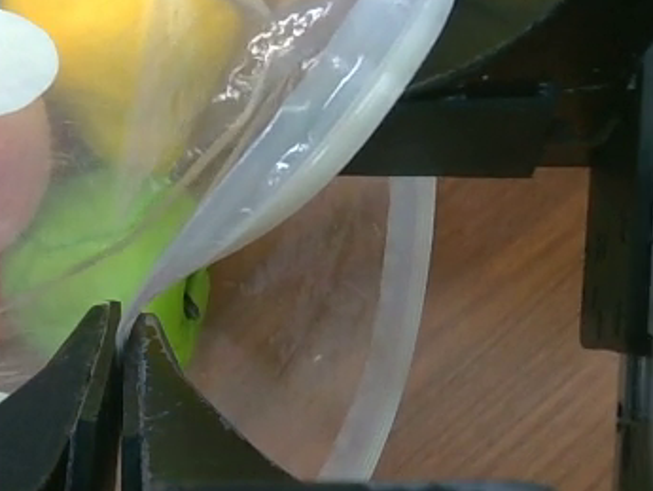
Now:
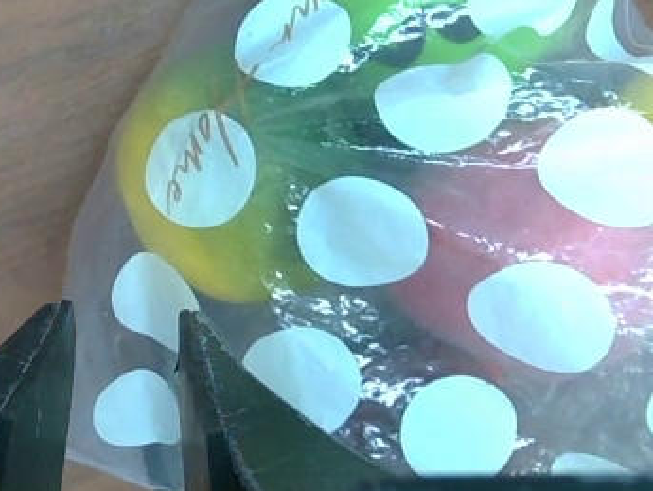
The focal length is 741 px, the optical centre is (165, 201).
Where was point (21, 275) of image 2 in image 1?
out of view
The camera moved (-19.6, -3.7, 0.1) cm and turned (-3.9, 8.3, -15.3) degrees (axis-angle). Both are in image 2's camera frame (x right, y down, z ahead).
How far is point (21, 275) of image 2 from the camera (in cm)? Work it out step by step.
Match in image 1: out of view, so can't triangulate
Depth by eye ≈ 26.1 cm
